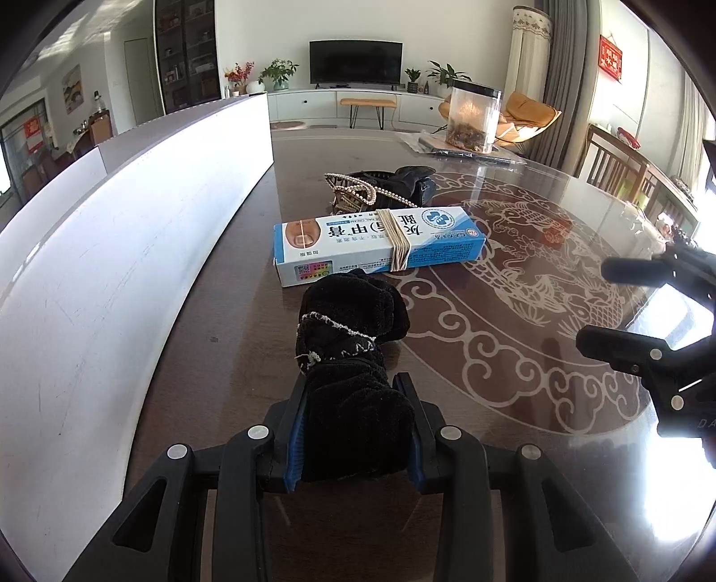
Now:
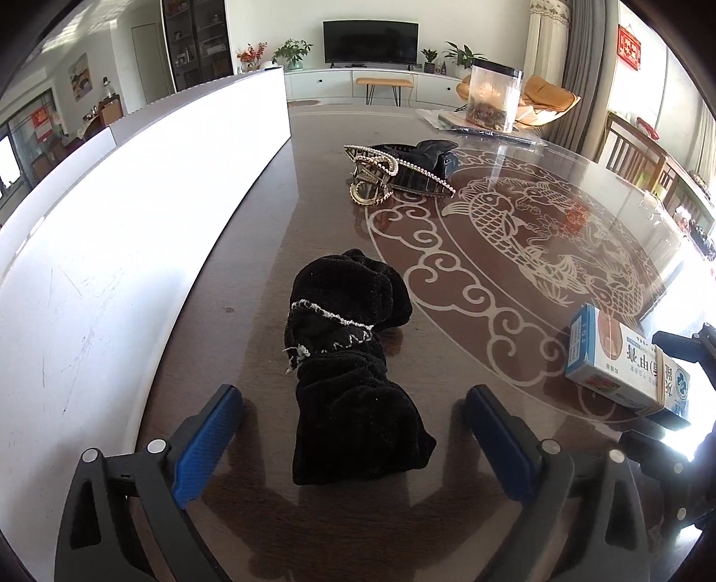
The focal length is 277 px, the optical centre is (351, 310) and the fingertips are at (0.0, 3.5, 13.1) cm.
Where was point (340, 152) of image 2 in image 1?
[321, 180]
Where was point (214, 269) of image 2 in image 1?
[199, 299]
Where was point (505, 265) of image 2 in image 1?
[480, 289]
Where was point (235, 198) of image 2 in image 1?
[219, 226]
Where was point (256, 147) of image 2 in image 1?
[240, 175]
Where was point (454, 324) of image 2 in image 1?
[430, 350]
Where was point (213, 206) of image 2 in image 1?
[198, 235]
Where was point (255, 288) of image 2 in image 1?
[238, 319]
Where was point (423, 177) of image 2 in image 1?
[400, 204]
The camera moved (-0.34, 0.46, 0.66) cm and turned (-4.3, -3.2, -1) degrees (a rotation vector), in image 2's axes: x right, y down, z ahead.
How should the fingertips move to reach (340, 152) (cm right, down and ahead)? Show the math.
In image 1: (321, 180)
Lens distortion: too large to triangulate
Depth ≈ 26.1 cm
Right of the camera ≈ -1.2 cm
Down from the camera ≈ -16.9 cm
Offset = (right, down, depth) - fingertips = (-1.2, -16.9, 26.1) - (0.0, 3.5, 13.1) = (-1.2, -20.4, 13.0) cm
If I closed now, would that point be between the fingertips? no
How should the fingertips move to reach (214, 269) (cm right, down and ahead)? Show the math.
In image 1: (199, 299)
Lens distortion: too large to triangulate
Depth ≈ 16.4 cm
Right of the camera ≈ -9.0 cm
Down from the camera ≈ -2.7 cm
Offset = (right, down, depth) - fingertips = (-9.0, -2.7, 16.4) - (0.0, 3.5, 13.1) = (-9.0, -6.2, 3.3) cm
If I closed now, would that point be between the fingertips? no
